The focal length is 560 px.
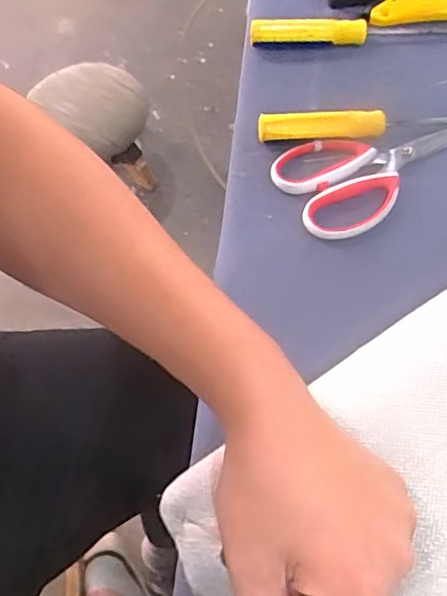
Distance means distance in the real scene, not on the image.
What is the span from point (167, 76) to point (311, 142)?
51.96 inches

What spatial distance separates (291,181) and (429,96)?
170 mm

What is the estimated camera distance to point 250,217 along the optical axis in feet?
1.589

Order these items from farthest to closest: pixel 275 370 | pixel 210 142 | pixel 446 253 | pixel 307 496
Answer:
pixel 210 142 > pixel 446 253 > pixel 275 370 > pixel 307 496

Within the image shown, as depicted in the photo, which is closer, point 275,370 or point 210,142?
point 275,370

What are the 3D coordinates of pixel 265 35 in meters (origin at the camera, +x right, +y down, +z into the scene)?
(0.043, -0.270, 0.557)

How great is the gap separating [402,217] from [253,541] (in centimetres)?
30.0

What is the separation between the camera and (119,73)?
1.377 m

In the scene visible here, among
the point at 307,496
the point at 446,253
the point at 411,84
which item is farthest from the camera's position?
the point at 411,84

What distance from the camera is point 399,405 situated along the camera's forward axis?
0.353 metres

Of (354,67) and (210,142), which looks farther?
(210,142)

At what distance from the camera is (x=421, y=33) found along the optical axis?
1.868 feet

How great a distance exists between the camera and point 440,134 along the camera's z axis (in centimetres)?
51.3

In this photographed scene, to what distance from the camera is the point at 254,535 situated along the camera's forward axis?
28.2 centimetres

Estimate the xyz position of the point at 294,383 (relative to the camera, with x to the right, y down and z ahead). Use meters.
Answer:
(0.038, 0.046, 0.315)

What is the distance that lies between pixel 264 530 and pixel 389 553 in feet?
0.190

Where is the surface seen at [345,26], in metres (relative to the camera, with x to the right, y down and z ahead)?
(0.126, -0.280, 0.562)

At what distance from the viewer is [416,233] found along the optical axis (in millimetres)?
475

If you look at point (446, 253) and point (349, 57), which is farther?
point (349, 57)

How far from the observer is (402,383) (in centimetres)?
36.0

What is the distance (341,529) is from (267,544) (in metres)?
0.036

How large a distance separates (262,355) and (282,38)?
1.284 feet

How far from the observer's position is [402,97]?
1.749 ft
